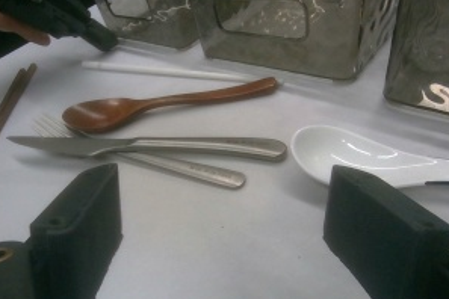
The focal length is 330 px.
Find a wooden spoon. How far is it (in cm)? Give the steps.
Pixel: (95, 115)
Opposite edges: (66, 120), (272, 91)
Apparent size = sqrt((272 - 66)^2 + (120 - 91)^2) = 208 px
Actual size: about 17.3 cm
Distance from the camera = focal length * actual size / apparent size = 330 * 17.3 / 208 = 27.4 cm
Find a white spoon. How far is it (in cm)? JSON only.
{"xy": [325, 145], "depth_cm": 19.1}
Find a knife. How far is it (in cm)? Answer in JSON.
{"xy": [259, 148], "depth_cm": 21.6}
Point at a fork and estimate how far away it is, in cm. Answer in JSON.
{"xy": [227, 178], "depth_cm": 20.7}
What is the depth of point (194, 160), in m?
0.23
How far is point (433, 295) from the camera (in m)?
0.07
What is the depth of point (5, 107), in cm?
36.5
